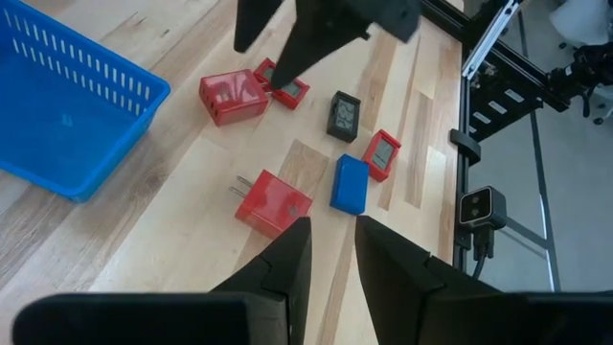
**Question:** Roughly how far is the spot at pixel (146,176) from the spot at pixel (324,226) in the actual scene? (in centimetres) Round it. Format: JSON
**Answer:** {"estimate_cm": 17}

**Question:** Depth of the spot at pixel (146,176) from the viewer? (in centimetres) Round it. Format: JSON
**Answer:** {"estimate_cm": 27}

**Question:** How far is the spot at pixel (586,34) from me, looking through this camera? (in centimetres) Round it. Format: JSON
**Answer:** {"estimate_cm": 364}

